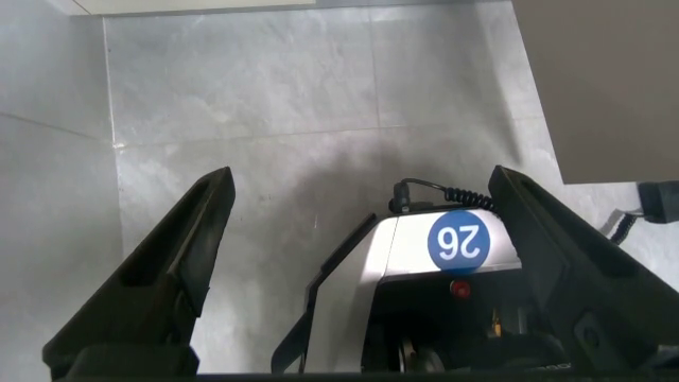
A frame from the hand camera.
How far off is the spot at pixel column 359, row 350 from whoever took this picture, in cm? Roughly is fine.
approx. 52 centimetres

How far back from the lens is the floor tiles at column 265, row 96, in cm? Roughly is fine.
approx. 74 centimetres

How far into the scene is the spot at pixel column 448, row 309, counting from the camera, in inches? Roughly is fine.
approx. 21 inches

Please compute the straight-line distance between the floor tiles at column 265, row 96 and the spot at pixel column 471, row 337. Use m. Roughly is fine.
approx. 0.60 metres

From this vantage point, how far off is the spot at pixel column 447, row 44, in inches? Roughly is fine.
approx. 31 inches

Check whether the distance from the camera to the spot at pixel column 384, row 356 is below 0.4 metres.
nope

